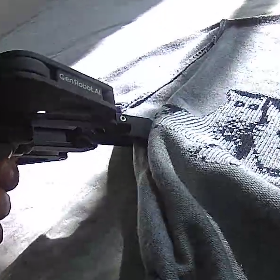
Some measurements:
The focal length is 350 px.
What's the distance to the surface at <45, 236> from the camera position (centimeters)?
25.2 cm
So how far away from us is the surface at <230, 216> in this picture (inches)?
6.5 in
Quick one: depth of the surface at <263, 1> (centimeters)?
48.9 cm
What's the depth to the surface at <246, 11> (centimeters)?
47.2 cm
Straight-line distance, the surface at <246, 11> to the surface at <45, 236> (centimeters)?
41.0 cm
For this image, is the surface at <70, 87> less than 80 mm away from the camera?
nope
